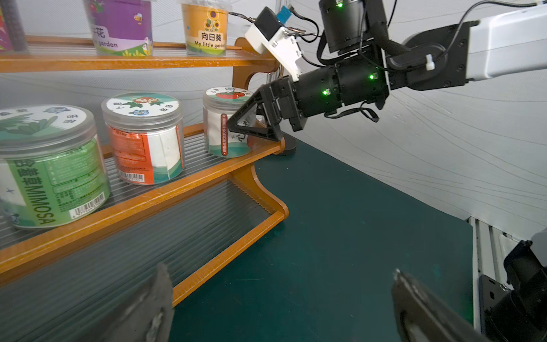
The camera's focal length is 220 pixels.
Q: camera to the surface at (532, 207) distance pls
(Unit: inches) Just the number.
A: 19.9
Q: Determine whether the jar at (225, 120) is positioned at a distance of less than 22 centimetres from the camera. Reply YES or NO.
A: NO.
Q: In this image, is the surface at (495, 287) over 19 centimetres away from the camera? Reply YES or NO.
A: YES.
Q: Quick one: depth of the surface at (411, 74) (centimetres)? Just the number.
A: 22.7
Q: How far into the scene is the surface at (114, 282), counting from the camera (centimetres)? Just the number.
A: 33.7
